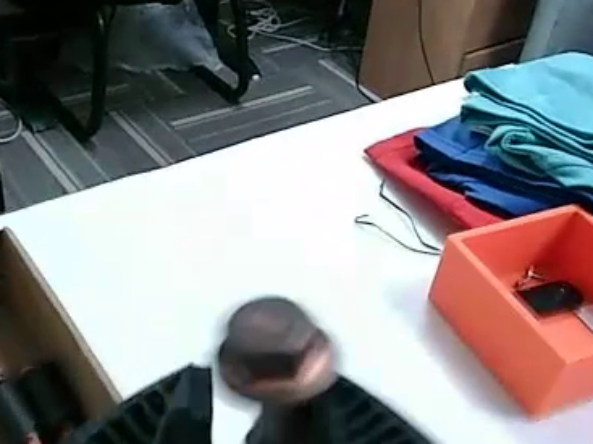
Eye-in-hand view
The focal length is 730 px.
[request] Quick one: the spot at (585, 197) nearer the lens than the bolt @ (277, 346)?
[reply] No
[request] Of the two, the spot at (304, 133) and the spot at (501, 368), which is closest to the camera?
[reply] The spot at (501, 368)
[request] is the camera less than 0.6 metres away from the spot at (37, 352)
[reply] Yes
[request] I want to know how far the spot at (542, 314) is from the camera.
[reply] 0.449 metres
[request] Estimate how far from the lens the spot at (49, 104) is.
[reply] 1.821 metres
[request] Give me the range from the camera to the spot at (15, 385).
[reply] 0.352 metres
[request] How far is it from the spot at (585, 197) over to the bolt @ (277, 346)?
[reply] 0.403 metres
